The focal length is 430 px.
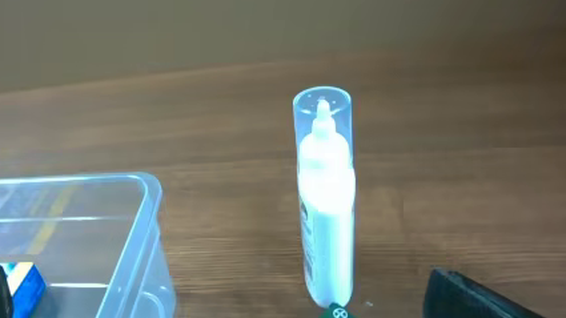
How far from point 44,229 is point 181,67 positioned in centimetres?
36.4

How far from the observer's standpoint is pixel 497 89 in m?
0.478

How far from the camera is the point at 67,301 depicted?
0.303 meters

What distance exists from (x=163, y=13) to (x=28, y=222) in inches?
14.20

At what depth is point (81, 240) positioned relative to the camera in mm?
294

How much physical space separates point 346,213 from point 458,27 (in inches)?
17.57

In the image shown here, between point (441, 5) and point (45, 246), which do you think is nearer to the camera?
point (45, 246)

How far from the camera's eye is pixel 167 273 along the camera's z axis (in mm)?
300

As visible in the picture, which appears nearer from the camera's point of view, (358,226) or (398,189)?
(358,226)

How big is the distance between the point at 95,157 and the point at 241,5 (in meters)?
0.269

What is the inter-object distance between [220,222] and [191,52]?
316 mm

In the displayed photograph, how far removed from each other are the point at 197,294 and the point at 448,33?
473 mm

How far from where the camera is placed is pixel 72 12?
54.5 cm

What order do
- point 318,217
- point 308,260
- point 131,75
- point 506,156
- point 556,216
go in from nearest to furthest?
point 318,217 < point 308,260 < point 556,216 < point 506,156 < point 131,75

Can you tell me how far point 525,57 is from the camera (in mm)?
526

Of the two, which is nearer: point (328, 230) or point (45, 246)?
point (328, 230)

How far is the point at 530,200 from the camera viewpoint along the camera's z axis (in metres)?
0.349

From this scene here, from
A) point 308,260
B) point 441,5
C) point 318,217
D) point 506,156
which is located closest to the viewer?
point 318,217

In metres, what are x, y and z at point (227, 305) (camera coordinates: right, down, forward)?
(-0.038, 0.098, 0.294)

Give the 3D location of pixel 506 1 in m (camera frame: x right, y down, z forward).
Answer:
(0.278, -0.198, 0.564)

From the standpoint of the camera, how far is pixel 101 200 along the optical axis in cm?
26.7

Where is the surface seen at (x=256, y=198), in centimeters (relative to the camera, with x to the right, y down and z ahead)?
(-2.4, 3.4, 37.6)

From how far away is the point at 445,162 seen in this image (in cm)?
39.2
